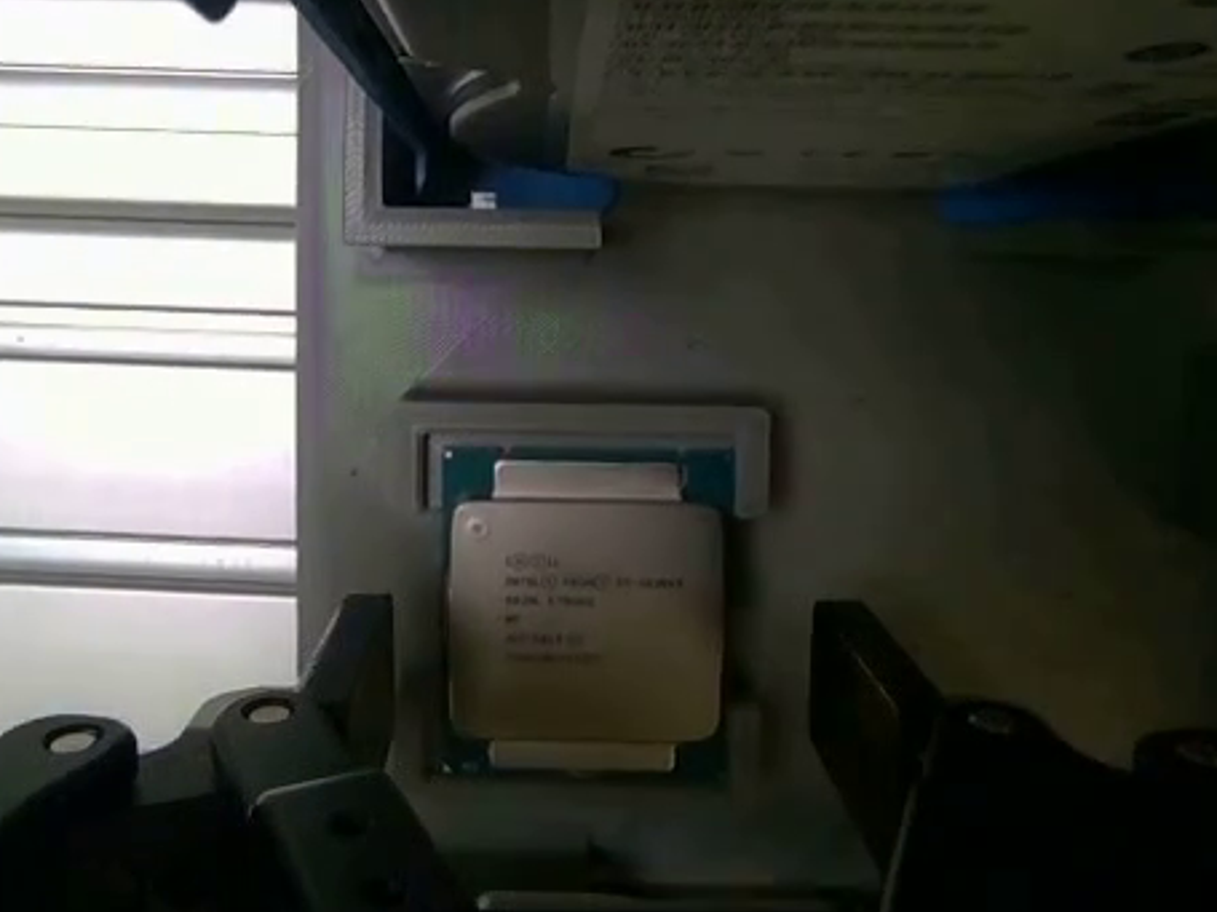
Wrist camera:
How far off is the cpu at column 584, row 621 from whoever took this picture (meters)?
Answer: 0.160 m
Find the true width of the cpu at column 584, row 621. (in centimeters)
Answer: 4.2 cm
